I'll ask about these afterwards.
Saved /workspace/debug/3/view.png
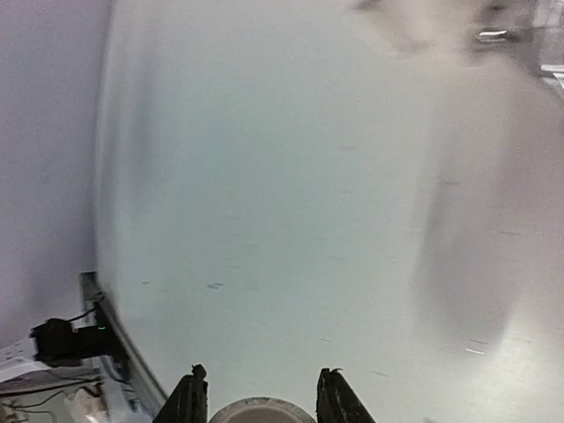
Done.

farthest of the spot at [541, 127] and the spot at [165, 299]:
the spot at [165, 299]
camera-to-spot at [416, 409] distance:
6.4 inches
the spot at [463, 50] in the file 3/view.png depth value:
5.5 inches
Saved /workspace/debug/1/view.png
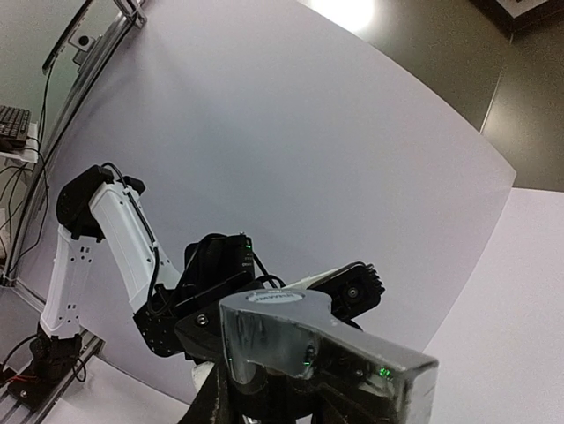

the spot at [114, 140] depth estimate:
22.8 inches
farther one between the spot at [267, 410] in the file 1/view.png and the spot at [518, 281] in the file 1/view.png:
the spot at [518, 281] in the file 1/view.png
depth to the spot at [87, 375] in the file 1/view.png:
20.6 inches
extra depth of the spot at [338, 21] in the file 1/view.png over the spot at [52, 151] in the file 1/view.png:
15.8 inches
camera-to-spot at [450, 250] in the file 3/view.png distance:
6.0 inches
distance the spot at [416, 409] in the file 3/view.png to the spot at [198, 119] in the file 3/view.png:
11.8 inches
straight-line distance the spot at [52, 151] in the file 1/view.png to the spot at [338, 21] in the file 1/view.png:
39.3 inches
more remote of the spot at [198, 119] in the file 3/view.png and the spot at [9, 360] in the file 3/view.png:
the spot at [9, 360] in the file 3/view.png
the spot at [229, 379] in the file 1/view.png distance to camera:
2.9 inches
